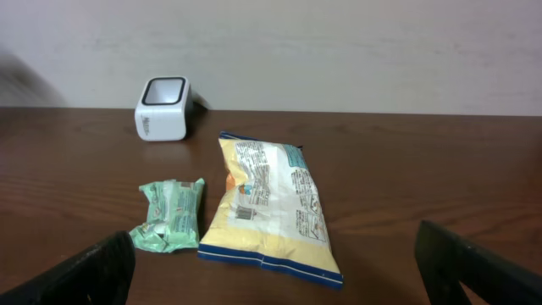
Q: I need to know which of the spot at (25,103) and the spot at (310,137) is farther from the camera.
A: The spot at (25,103)
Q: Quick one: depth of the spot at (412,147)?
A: 46.7 cm
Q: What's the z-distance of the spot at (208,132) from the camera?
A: 53.1 cm
